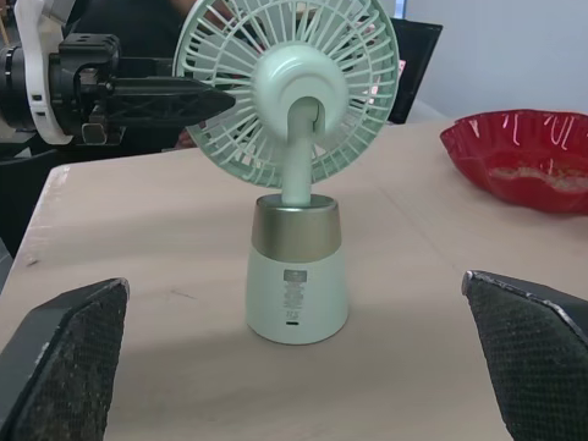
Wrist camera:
> Which is farther away in this picture, the point at [549, 293] or the point at [204, 276]?
That would be the point at [204, 276].
> For this image, is the point at [375, 188] less than 84 cm away from the camera? Reply YES or NO.
YES
> Which of the point at [388, 337] or the point at [456, 125] is the shorter distance from the camera?
The point at [388, 337].
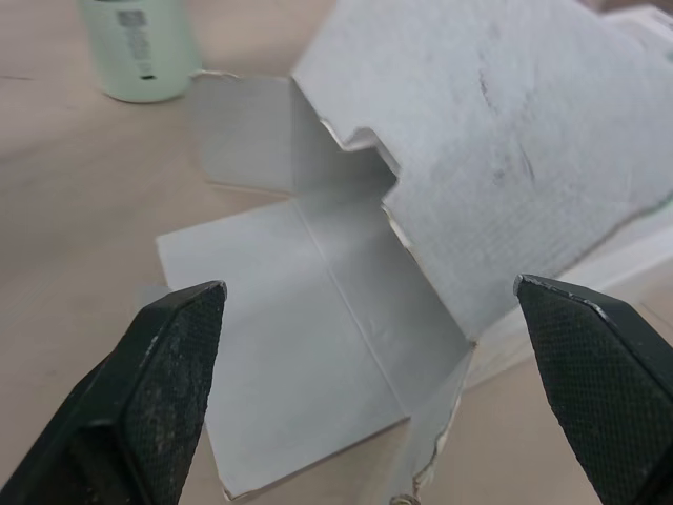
> Which is farther away in this picture, the point at [107, 75] or the point at [198, 354]?
That would be the point at [107, 75].
> For this image, is the point at [168, 409] less than 2.8 cm away from the camera? Reply YES or NO.
NO
> Which of the point at [251, 92] or the point at [445, 183] is the shorter distance from the camera?
The point at [445, 183].
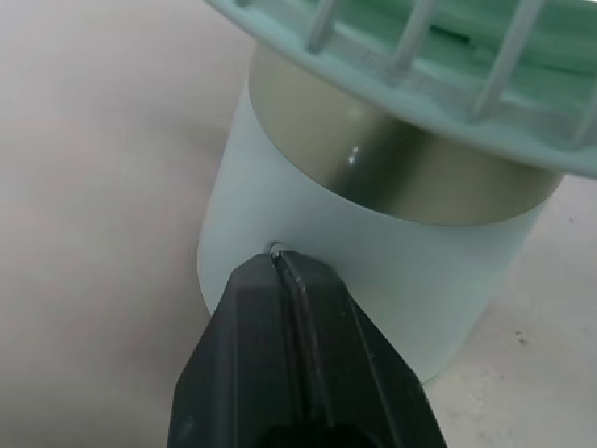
> Which is farther away in this picture, the point at [587, 400] or the point at [409, 389]?
That would be the point at [587, 400].
> For this image, is the point at [366, 71] less than 10 cm away from the camera? Reply YES or NO.
YES
> Which of the point at [146, 331] or the point at [179, 209] is the shorter distance from the camera?
The point at [146, 331].
